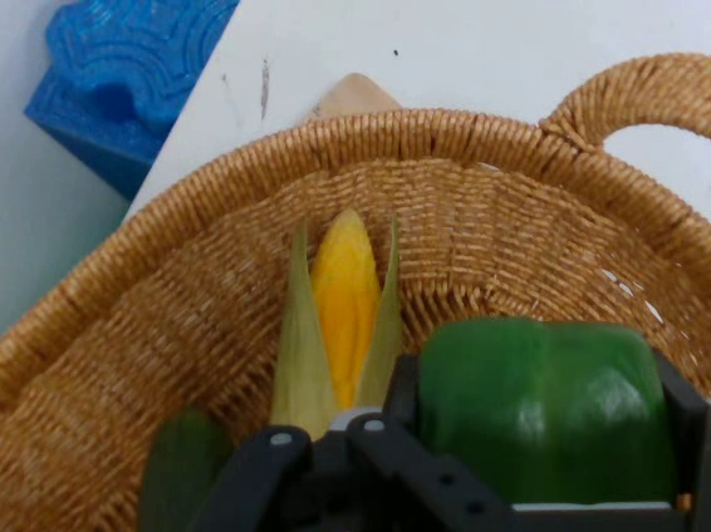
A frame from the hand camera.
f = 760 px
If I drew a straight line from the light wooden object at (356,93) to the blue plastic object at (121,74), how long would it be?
16.5 cm

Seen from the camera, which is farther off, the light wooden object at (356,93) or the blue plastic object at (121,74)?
the blue plastic object

